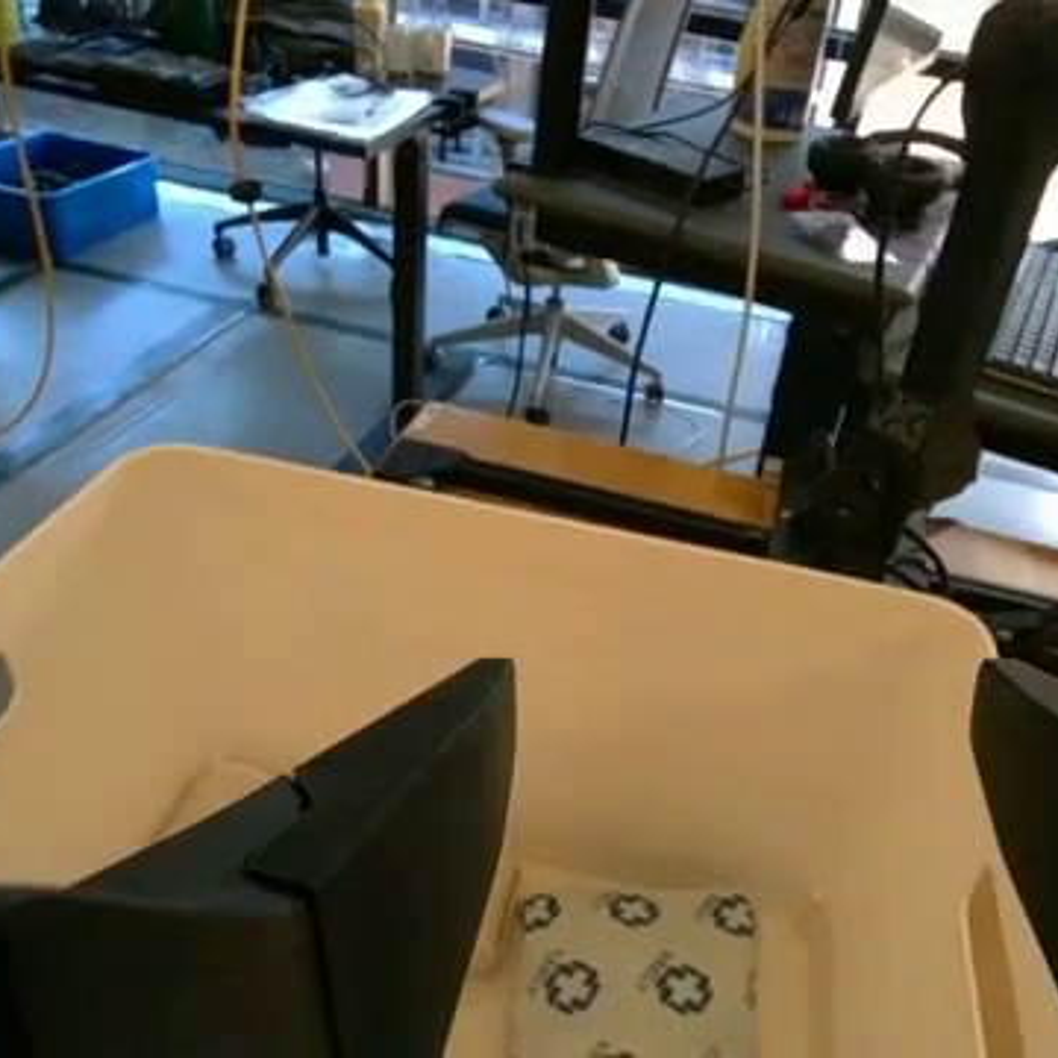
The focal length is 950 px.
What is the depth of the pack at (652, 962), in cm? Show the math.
Actual size ~ 11.6 cm
Endpoints: (509, 962), (756, 962)
Size in pixels = 756 - 509 = 247 px
Depth = focal length * actual size / size in pixels = 950 * 11.6 / 247 = 44.6 cm
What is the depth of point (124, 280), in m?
2.842
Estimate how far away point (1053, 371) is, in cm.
93.9
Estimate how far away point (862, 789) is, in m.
0.440
